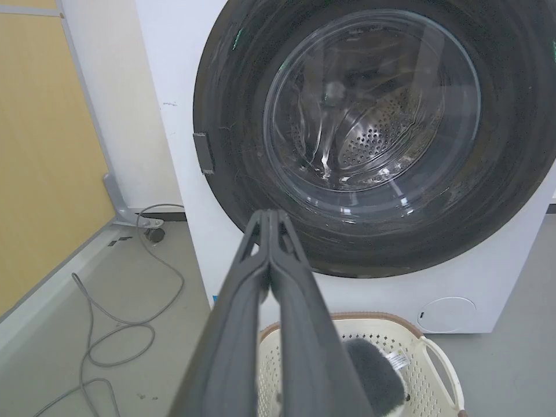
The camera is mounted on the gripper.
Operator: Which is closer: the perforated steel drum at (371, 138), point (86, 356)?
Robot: The perforated steel drum at (371, 138) is closest.
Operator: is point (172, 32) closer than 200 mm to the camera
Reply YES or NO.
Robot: NO.
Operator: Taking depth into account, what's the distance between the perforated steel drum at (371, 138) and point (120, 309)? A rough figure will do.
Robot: About 792 mm.
